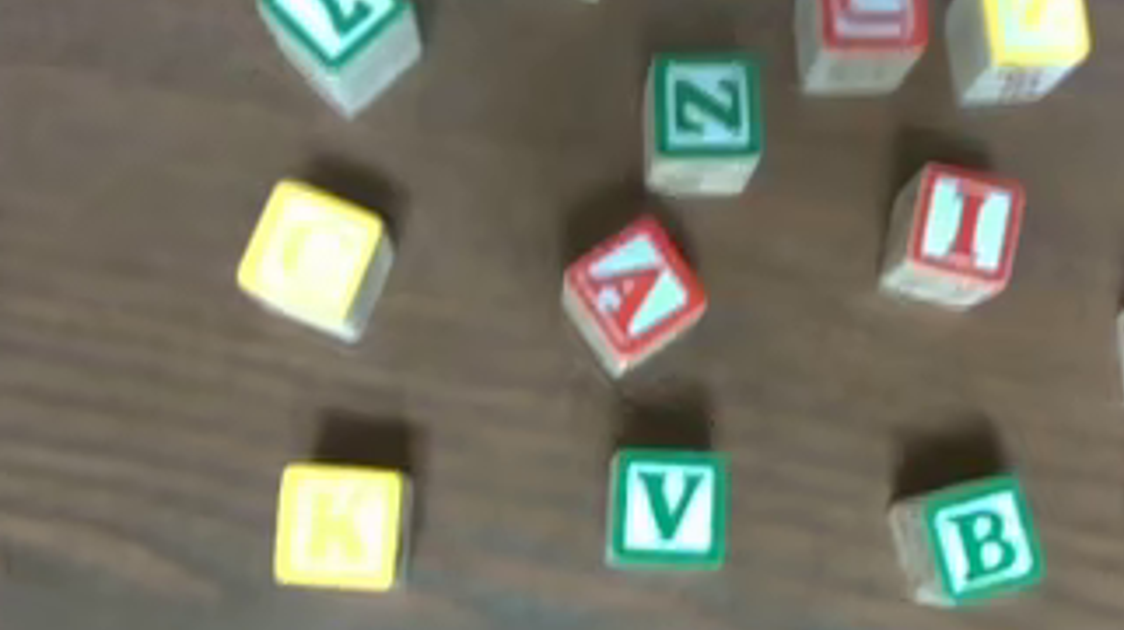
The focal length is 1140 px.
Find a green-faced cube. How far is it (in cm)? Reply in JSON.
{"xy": [702, 85], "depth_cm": 31.2}
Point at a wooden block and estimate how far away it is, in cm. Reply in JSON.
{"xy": [1020, 12], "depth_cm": 32.4}
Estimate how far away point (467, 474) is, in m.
0.328
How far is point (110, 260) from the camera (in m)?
0.320
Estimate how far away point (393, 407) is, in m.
0.327
